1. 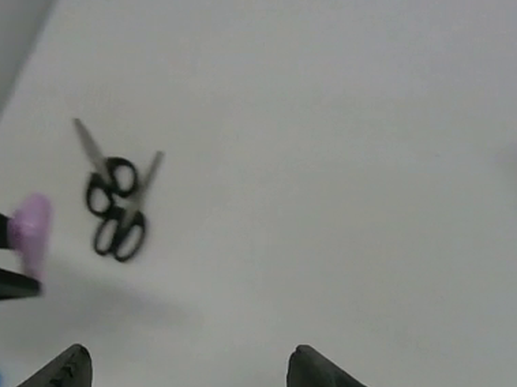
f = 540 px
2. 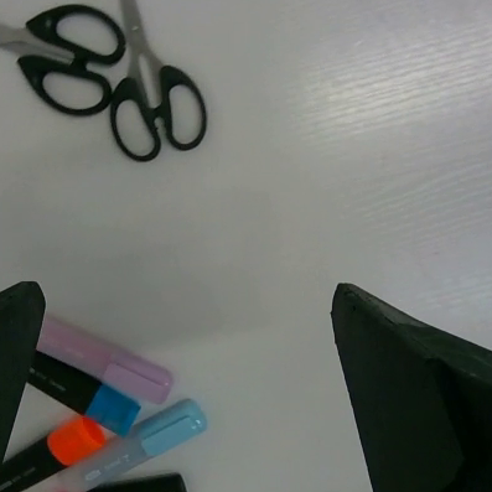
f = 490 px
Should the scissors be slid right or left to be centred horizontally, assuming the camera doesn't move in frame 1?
Right
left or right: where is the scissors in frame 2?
Left
